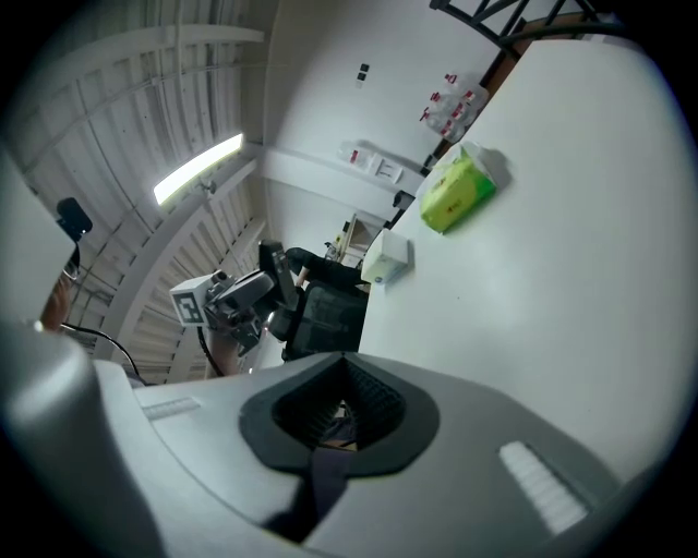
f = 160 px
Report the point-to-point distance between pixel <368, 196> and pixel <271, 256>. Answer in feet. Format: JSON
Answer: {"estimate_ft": 8.5}
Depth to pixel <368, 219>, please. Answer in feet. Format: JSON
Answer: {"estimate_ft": 9.9}
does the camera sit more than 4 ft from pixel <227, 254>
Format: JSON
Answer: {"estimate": true}
